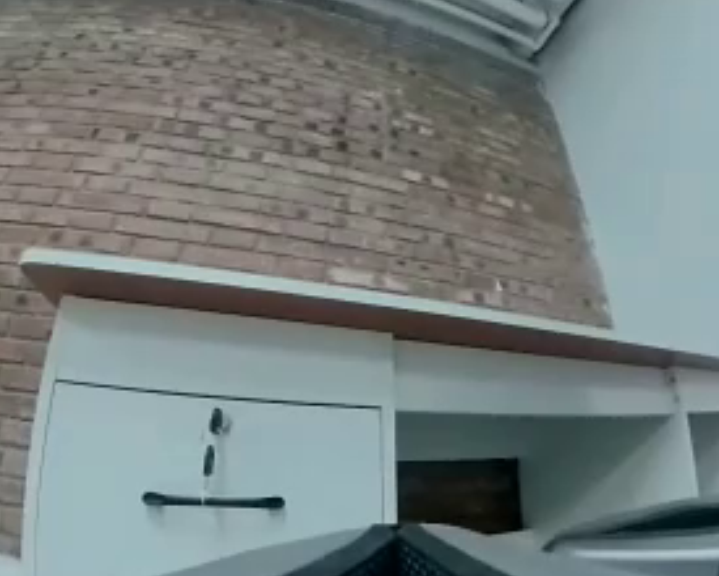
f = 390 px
**Question:** What is the depth value of the top drawer at (210, 469)? Reply in plain English.
**Answer:** The range from the camera to the top drawer at (210, 469) is 28.8 centimeters.

**Question:** What is the depth value of the surface at (267, 459)? Reply in plain English.
**Answer:** The range from the camera to the surface at (267, 459) is 32.0 centimeters.

**Question:** What is the depth value of the surface at (466, 113)? Reply in plain English.
**Answer:** The range from the camera to the surface at (466, 113) is 155.7 centimeters.

**Question:** What is the depth value of the surface at (364, 205)? Reply in plain English.
**Answer:** The range from the camera to the surface at (364, 205) is 117.7 centimeters.

**Question:** What is the depth value of the surface at (226, 310)? Reply in plain English.
**Answer:** The range from the camera to the surface at (226, 310) is 36.1 centimeters.

**Question:** What is the depth value of the surface at (518, 519)? Reply in plain English.
**Answer:** The range from the camera to the surface at (518, 519) is 86.2 centimeters.

